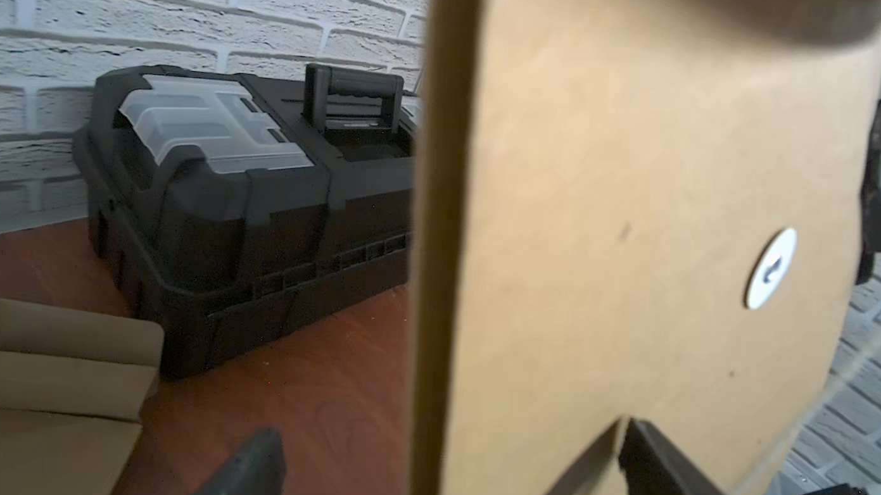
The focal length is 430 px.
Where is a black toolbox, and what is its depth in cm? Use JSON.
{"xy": [249, 177], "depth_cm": 30.3}
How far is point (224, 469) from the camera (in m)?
0.078
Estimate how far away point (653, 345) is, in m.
0.096
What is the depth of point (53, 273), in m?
0.376
